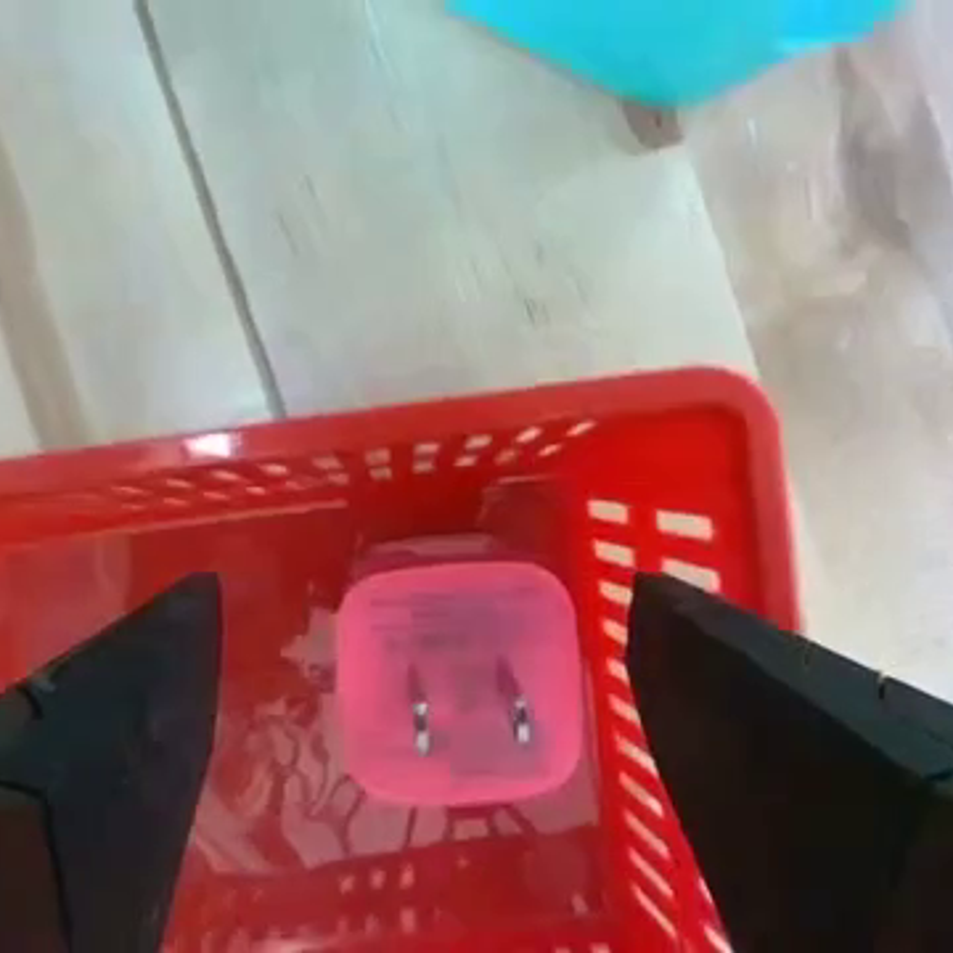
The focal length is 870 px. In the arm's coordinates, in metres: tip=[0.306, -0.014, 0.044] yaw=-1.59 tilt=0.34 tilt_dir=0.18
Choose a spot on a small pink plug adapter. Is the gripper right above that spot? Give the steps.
Small pink plug adapter: at (459, 681)
Where the gripper would land: (442, 598)
Offset right in the image ≈ 0.002 m
Offset up in the image ≈ -0.012 m
Image right, in the arm's axes = (cos(yaw), sin(yaw)) = (cos(-1.59), sin(-1.59)) = (-0.019, -1.000)
Image up, in the arm's axes = (-sin(yaw), cos(yaw)) = (1.000, -0.019)
Move = offset right × image right + offset up × image up = 0.002 × (-0.019, -1.000) + (-0.012) × (1.000, -0.019) = (-0.012, -0.002) m
Goal = tip + move = (0.306, -0.014) + (-0.012, -0.002) = (0.294, -0.016) m
Length of the move = √((-0.012)² + (-0.002)²) = 0.012 m
Lined up (within 0.02 m)? 0.012 < 0.02, so yes
